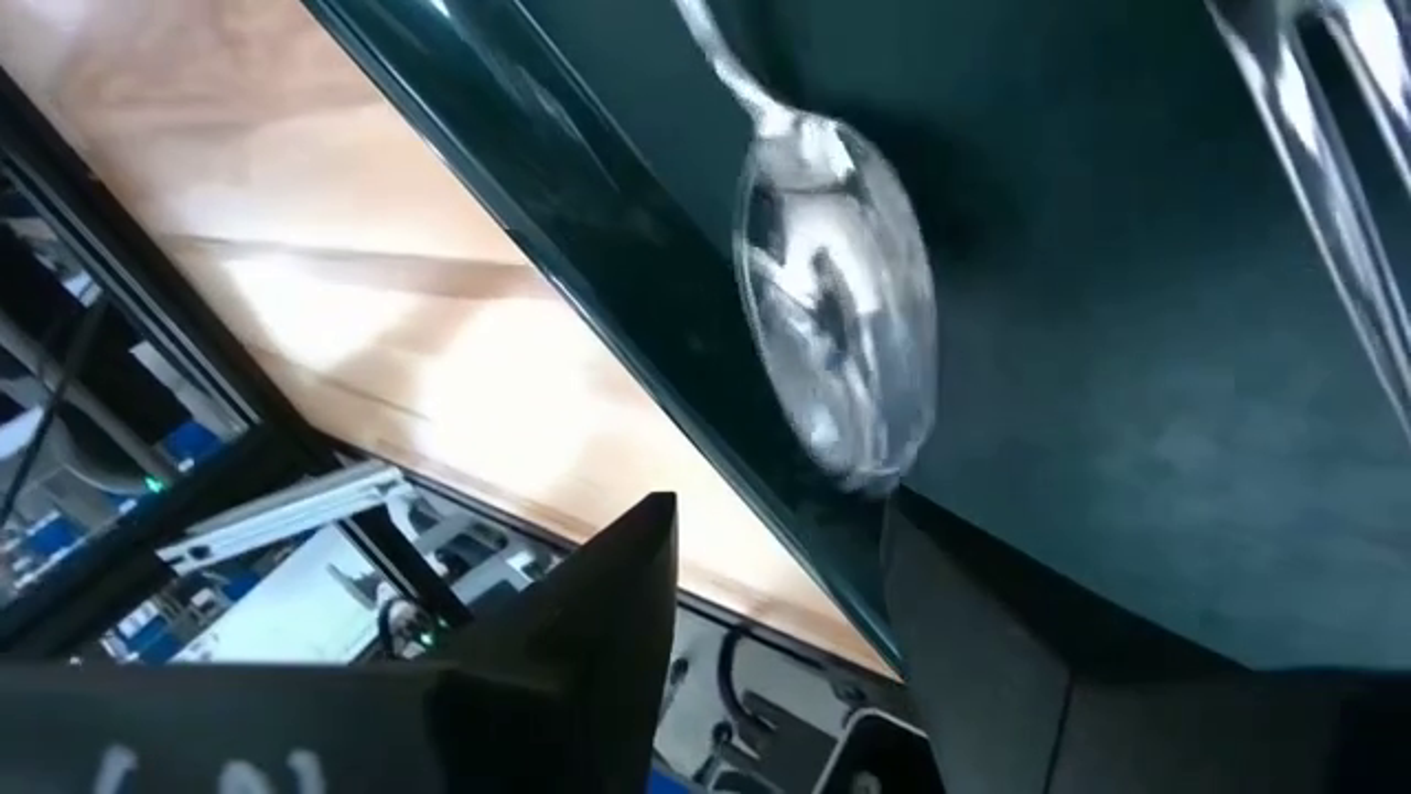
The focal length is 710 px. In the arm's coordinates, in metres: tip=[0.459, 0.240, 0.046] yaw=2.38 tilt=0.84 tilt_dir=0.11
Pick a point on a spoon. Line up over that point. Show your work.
Spoon: at (830, 250)
Spot straight below the gripper: (826, 463)
Offset right in the image ≈ -0.011 m
Offset up in the image ≈ 0.031 m
Image right, in the arm's axes = (cos(yaw), sin(yaw)) = (cos(2.38), sin(2.38)) = (-0.724, 0.690)
Image up, in the arm's axes = (-sin(yaw), cos(yaw)) = (-0.690, -0.724)
Move = offset right × image right + offset up × image up = -0.011 × (-0.724, 0.690) + 0.031 × (-0.690, -0.724) = (-0.013, -0.030) m
Target = tip + move = (0.459, 0.240) + (-0.013, -0.030) = (0.446, 0.210) m
Distance to move = √((-0.013)² + (-0.030)²) = 0.033 m
Lined up to begin with (within 0.02 m)? 0.033 ≥ 0.02, so no
